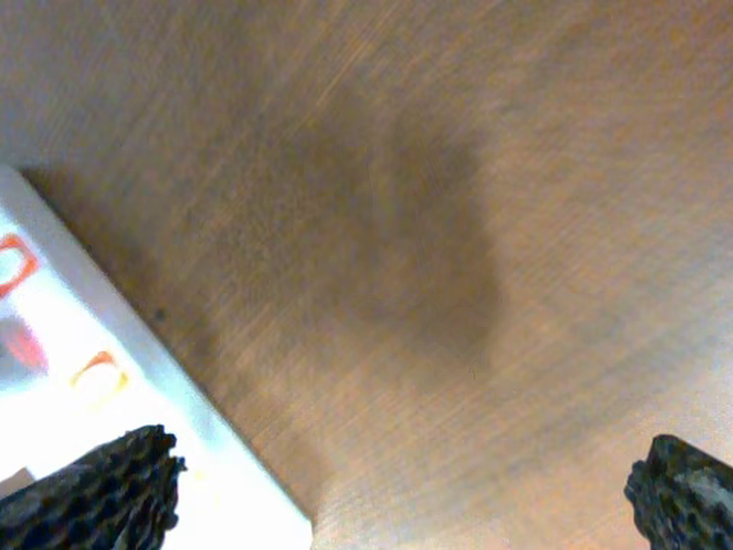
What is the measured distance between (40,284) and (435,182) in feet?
0.480

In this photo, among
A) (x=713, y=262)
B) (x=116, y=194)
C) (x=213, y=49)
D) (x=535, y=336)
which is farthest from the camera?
(x=116, y=194)

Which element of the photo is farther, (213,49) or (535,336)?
(213,49)

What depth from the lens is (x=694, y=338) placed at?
0.129 meters

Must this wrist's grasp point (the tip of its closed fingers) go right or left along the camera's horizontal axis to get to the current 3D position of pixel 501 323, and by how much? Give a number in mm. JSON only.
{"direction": "right", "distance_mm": 33}

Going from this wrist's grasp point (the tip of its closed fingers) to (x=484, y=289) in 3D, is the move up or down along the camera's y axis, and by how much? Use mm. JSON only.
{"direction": "up", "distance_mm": 30}

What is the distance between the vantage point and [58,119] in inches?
7.96

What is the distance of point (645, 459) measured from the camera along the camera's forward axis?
0.458 feet

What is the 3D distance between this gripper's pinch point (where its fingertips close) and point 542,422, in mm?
73

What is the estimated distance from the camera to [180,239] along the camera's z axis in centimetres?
19.0

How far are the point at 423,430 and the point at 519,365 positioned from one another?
1.58 inches

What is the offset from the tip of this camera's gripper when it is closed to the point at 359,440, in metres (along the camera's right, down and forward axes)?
(-0.010, 0.024, 0.081)

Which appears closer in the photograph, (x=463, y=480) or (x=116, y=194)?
(x=463, y=480)

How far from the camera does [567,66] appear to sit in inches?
5.14

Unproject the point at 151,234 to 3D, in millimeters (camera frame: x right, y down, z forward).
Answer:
(-80, -15, 194)

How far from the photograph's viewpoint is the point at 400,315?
0.162 metres

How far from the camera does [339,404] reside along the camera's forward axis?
176 mm

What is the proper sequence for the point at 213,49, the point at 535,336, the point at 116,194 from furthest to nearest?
1. the point at 116,194
2. the point at 213,49
3. the point at 535,336

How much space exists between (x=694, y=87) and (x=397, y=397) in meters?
0.125

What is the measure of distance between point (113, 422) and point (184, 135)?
0.343ft

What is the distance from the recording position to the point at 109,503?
0.080 m

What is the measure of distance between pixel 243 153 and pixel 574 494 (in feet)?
0.510

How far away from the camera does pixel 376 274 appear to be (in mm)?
162

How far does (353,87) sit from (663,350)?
0.120 meters

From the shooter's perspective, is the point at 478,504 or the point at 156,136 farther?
the point at 156,136

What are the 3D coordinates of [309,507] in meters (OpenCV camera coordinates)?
(-0.021, 0.087, 0.188)

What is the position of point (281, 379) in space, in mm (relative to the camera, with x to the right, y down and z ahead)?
(-30, 38, 183)
